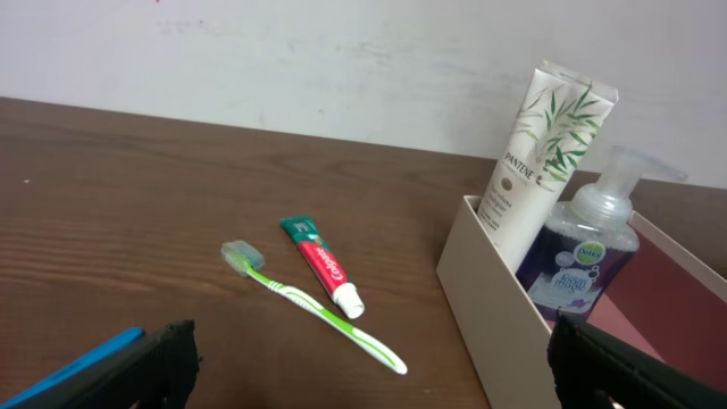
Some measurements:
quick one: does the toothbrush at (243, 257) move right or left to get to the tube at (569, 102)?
Right.
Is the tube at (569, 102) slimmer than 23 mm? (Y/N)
N.
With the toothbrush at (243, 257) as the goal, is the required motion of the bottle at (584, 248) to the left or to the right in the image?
Left.
